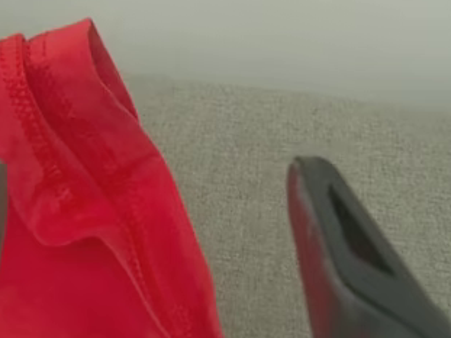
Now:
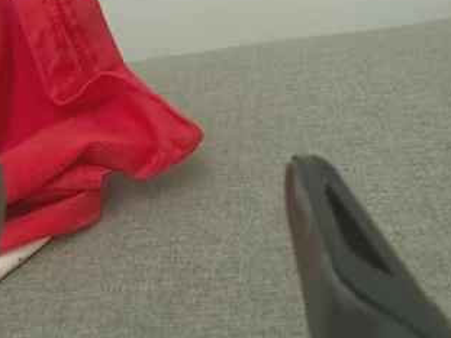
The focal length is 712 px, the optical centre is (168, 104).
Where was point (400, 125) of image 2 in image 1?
[245, 316]
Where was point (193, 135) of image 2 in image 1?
out of view
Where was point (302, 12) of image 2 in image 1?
[206, 0]
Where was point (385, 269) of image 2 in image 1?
on the gripper
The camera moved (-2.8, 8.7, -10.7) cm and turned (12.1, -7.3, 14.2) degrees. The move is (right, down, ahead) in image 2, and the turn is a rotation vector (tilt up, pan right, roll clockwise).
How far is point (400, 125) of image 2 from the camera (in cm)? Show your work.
In image 1: (245, 316)
Lens distortion: small
Without the rotation = (245, 316) rotated by (-12.1, 7.3, -14.2) degrees = (426, 459)
Shift in y = 459 - 125 = 334 px
Pixels from centre = 459 - 104 = 355 px
Depth = (focal length * move down - pixels from centre * move ahead) / shift = (712 * 8.7 - 355 * (-10.7)) / 334 = (6194.4 - (-3798.5)) / 334 = 9992.9 / 334 = 29.9 cm
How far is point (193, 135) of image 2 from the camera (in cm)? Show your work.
In image 1: out of view, so can't triangulate
Depth by eye ~ 26.5 cm
